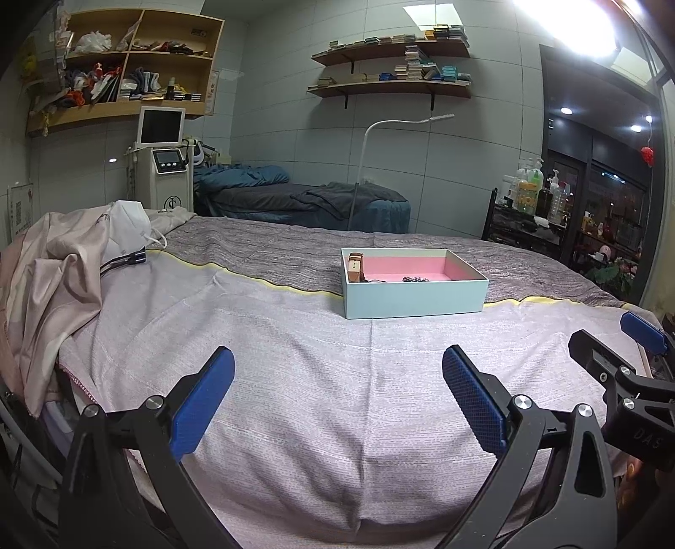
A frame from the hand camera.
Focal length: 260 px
Check which of the brown strap watch and the point at (x=416, y=142) is farther from the camera. It may not be in the frame, in which case answer skip. Answer: point at (x=416, y=142)
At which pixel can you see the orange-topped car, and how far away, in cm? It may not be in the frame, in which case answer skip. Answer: skip
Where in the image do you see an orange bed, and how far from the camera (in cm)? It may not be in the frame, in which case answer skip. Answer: skip
Find a light blue box. Give the pixel, then the depth in cm. It may not be in the frame, in which case answer skip. Answer: (x=416, y=297), 31.3 cm
